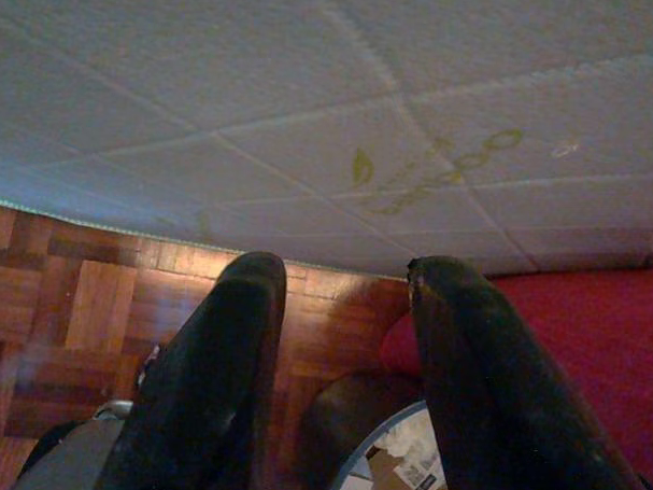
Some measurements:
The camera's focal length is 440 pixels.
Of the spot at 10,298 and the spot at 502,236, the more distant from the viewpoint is the spot at 10,298.
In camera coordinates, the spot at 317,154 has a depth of 9 inches.
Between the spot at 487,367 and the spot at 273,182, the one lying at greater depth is the spot at 273,182.
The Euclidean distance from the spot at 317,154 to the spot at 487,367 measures 7 inches.
